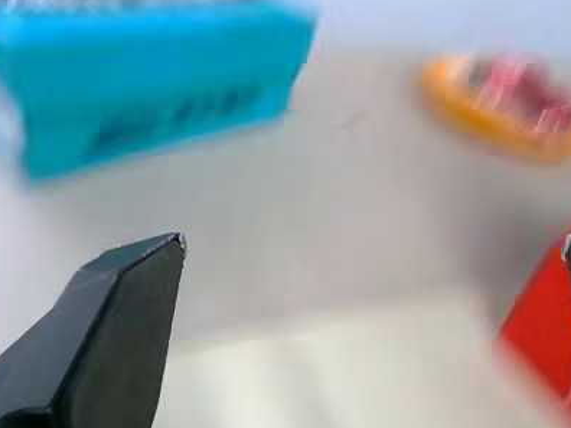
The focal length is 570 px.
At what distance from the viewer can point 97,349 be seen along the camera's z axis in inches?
2.67

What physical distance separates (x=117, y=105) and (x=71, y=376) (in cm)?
28.0

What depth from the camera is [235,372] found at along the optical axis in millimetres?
260

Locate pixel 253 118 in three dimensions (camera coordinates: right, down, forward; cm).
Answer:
(-2.3, -6.9, 42.0)

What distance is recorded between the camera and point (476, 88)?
51.3cm

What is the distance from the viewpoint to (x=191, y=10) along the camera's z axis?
0.336 metres

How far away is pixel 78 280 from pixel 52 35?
23.0 cm

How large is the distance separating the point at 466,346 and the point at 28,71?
0.254 metres

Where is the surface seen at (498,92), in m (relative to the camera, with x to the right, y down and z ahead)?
(0.193, -0.110, 0.507)

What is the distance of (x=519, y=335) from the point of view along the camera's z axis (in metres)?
0.285

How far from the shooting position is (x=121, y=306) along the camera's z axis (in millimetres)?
75

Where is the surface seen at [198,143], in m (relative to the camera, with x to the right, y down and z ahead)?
(-0.062, -0.051, 0.418)

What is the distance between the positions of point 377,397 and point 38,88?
8.59 inches

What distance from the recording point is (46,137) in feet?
1.011

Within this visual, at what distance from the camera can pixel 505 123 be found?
1.574ft

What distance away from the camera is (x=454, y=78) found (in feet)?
1.708

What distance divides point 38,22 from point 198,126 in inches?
5.06
